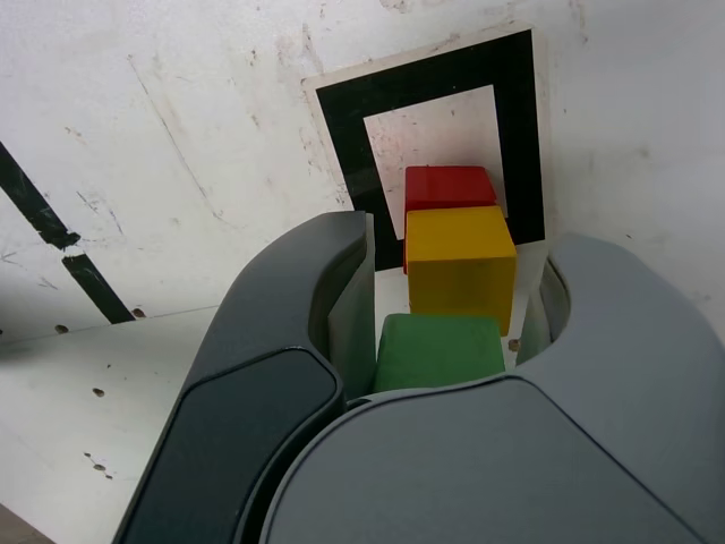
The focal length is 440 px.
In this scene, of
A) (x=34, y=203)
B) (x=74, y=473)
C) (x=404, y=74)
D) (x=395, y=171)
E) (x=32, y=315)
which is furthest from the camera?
(x=74, y=473)

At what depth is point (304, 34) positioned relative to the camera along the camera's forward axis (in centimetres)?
19.0

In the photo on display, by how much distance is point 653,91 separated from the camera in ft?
0.631

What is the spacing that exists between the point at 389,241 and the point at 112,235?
6.39 inches

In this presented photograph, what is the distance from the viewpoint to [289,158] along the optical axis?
8.83 inches

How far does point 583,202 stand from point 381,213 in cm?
10.5

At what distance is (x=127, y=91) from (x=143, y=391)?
0.750 feet

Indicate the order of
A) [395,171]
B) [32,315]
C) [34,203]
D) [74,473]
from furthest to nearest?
1. [74,473]
2. [32,315]
3. [34,203]
4. [395,171]

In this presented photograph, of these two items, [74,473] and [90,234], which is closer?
[90,234]

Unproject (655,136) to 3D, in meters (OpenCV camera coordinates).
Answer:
(0.138, -0.063, 0.204)

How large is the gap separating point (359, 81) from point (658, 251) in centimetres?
18.5

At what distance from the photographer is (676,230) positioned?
0.232m

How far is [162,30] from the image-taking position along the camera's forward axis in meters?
0.193

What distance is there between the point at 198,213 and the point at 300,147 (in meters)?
0.072

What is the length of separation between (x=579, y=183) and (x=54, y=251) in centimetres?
30.2

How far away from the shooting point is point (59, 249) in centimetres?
26.8

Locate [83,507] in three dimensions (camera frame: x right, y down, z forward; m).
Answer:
(-0.287, 0.244, 0.456)

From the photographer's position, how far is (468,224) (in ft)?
0.547

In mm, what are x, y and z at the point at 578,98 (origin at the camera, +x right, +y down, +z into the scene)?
(98, -78, 197)

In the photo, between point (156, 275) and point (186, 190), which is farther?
point (156, 275)

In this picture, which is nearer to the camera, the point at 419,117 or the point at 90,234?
the point at 419,117

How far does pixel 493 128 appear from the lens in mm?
208

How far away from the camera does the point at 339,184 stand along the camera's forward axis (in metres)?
0.231
